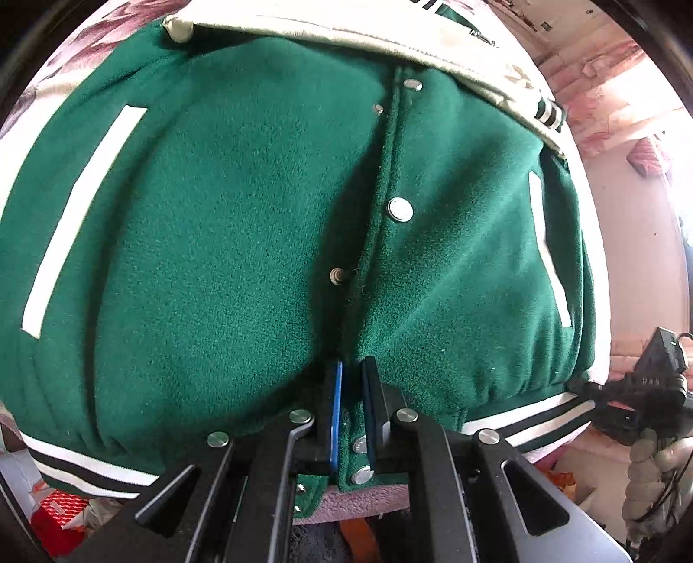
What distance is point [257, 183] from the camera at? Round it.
11cm

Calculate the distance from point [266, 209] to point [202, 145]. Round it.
5cm

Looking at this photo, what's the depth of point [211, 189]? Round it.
11cm

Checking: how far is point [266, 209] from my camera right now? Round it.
11cm

